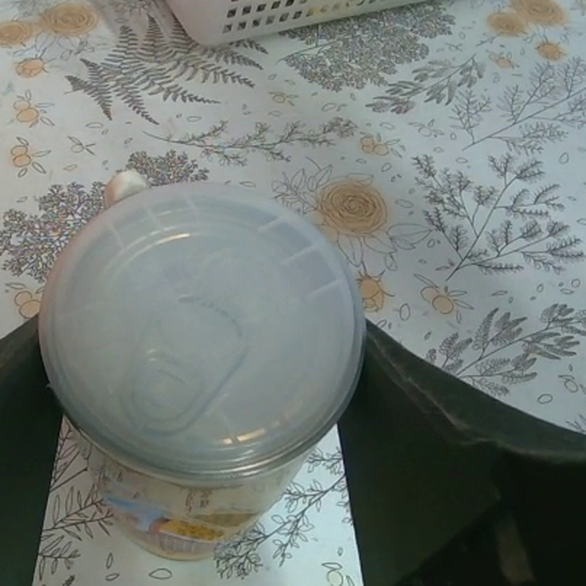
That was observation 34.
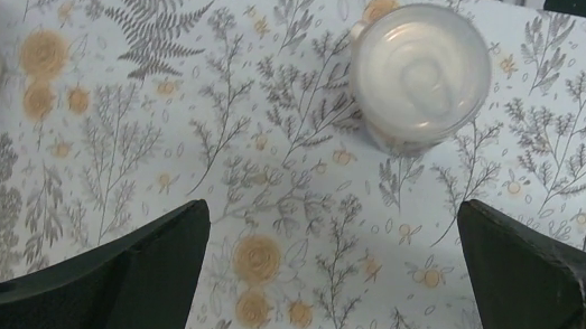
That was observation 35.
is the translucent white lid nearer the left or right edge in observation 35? right
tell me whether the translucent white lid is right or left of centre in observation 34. left
